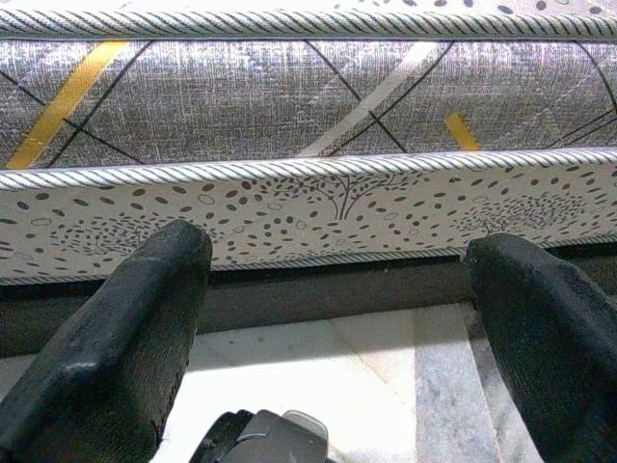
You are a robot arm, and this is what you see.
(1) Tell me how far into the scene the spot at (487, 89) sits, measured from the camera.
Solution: 208 millimeters
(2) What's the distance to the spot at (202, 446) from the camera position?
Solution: 200 millimeters
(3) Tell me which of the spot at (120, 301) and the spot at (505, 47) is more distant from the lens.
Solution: The spot at (505, 47)
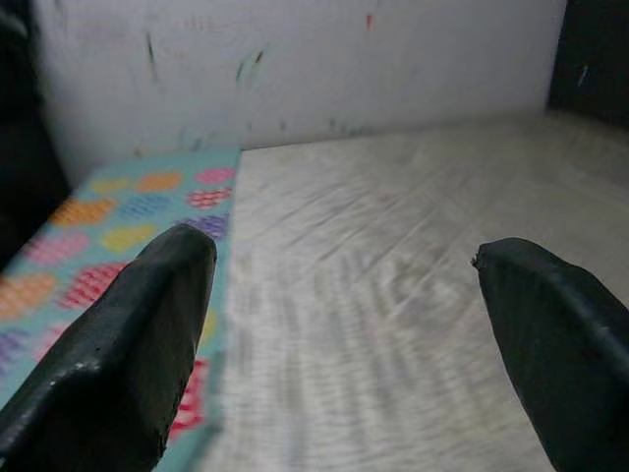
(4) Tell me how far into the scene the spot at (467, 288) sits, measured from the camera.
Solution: 698 millimeters
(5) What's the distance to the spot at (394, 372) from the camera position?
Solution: 560 millimeters
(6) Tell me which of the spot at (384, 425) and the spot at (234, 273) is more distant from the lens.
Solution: The spot at (234, 273)
